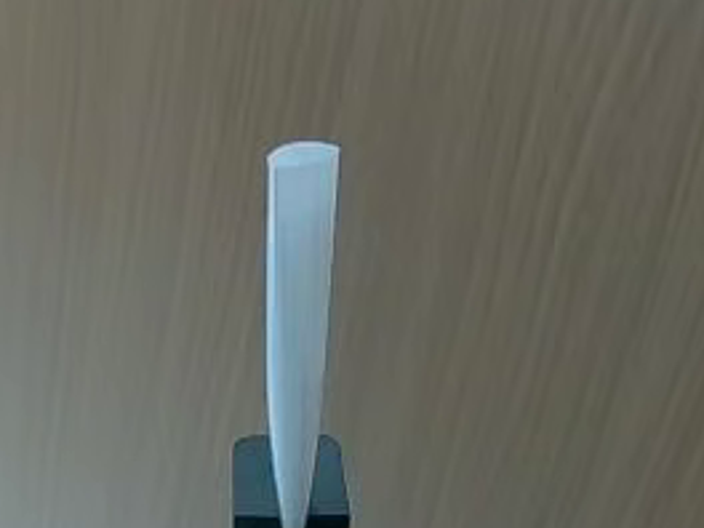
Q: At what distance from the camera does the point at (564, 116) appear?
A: It's 33.8 cm away.
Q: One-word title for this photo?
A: Upright
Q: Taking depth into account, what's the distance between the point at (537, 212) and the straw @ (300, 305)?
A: Roughly 22.3 cm.
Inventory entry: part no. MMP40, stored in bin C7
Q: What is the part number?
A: MMP40
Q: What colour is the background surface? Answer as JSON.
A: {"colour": "brown"}
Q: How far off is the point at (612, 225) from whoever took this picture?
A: Approximately 34.1 cm.
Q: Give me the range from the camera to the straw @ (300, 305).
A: It's about 13.8 cm away.
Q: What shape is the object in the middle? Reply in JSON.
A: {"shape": "long and tapered"}
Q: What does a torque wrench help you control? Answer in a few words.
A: How tightly a bolt is turned
